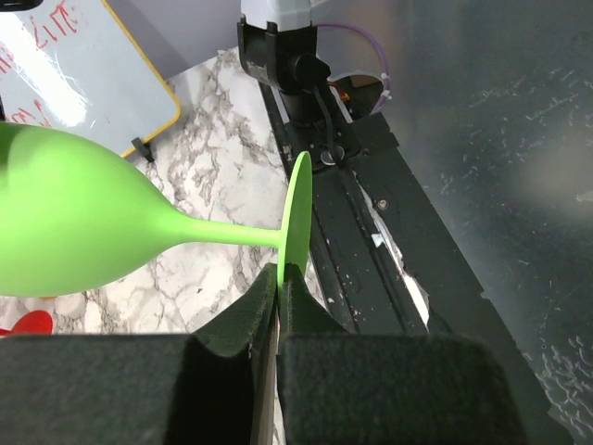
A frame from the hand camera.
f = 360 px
Query: How far away from the viewer does point (154,54) sit? A rough figure will do.
Result: The depth of point (154,54) is 27 inches.
Query: Please tell me the depth of point (82,311) as seen from the camera. A rough figure will do.
Result: Measured from the camera, point (82,311) is 18 inches away.
Query: Guess how far point (280,62) is from the lens. A rough figure will do.
Result: In this image, the depth of point (280,62) is roughly 15 inches.
Query: Estimate the camera's range to point (575,169). A rough figure will do.
Result: Looking through the camera, point (575,169) is about 14 inches away.
